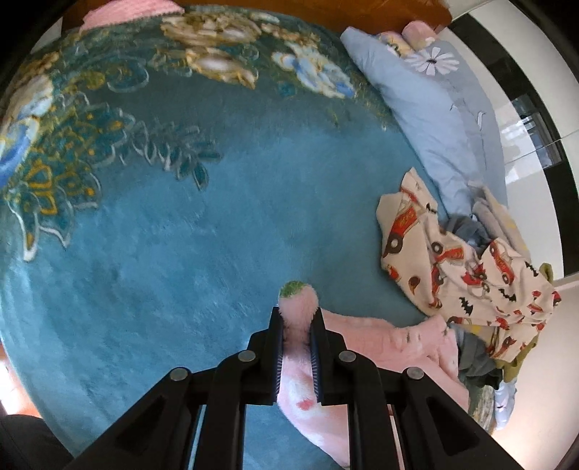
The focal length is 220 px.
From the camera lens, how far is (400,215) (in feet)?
0.840

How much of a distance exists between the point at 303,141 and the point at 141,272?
0.226m

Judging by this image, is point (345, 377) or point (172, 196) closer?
point (345, 377)

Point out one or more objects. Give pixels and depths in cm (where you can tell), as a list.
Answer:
- pale blue pillow (420, 109): 38.1 cm
- pink fleece garment (366, 347)
- blue floral blanket (174, 253): 14.8 cm

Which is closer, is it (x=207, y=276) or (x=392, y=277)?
(x=207, y=276)

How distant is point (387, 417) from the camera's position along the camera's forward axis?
0.045 meters

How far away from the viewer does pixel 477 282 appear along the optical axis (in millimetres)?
287

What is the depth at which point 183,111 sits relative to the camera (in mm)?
178

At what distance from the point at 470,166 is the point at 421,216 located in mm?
333

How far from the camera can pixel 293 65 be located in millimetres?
305

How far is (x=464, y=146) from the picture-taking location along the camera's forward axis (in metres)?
0.390

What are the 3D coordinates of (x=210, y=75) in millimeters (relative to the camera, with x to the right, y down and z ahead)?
(-107, -234, 210)

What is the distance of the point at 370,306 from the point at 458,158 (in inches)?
18.53

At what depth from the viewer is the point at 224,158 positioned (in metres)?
0.190

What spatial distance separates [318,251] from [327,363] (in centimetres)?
14.6

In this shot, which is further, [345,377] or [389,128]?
[389,128]

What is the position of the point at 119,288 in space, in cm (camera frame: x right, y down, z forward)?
(-12.1, 2.5, 12.0)

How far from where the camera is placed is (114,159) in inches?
5.21
